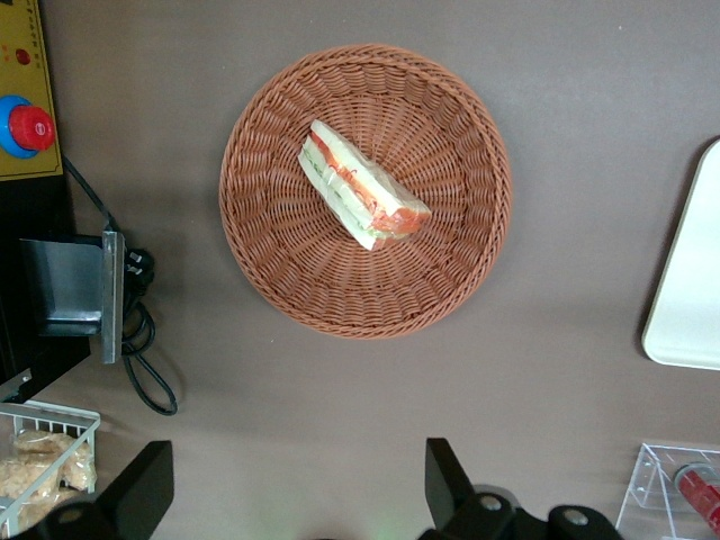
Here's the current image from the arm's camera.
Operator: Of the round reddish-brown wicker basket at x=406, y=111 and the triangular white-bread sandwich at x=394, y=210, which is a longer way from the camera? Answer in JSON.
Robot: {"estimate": "round reddish-brown wicker basket"}
